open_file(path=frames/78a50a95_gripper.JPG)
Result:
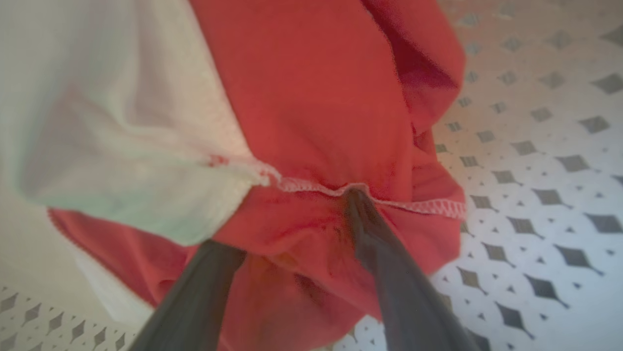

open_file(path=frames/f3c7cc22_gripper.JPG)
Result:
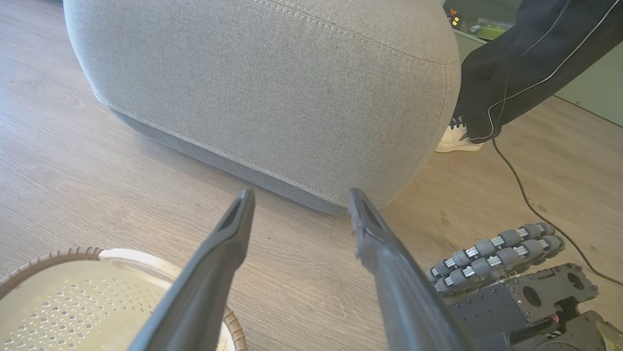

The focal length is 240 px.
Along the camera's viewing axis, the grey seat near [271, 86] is 27.4 cm out.
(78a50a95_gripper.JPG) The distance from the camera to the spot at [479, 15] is 15.1 cm.
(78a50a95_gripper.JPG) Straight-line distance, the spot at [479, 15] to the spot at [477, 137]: 8.4 cm.
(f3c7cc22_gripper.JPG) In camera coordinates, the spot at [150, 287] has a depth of 23.7 cm.
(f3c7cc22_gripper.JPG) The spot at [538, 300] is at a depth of 28.9 cm.
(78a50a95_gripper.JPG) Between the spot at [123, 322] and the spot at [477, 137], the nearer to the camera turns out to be the spot at [123, 322].
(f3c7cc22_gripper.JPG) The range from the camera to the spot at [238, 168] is 40.5 cm.
